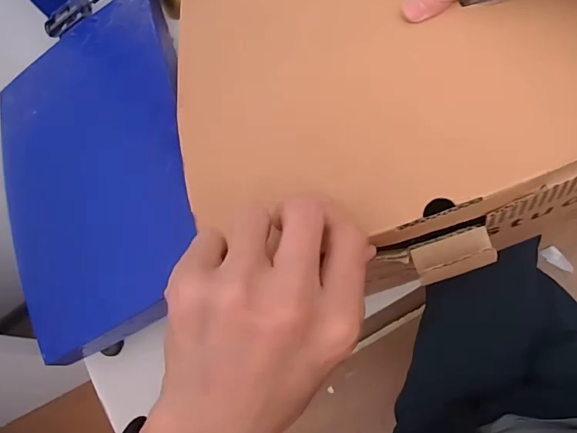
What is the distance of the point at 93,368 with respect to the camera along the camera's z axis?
0.575m

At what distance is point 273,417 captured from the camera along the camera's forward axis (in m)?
0.204

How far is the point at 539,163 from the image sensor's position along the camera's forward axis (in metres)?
0.234

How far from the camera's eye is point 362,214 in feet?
0.851

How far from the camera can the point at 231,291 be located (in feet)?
0.612

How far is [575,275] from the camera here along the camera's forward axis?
102.5cm

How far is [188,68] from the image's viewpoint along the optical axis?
329mm

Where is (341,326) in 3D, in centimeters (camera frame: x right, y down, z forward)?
(1.9, 4.4, 18.9)

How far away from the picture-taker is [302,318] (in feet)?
0.604

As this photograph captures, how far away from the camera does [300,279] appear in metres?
0.192
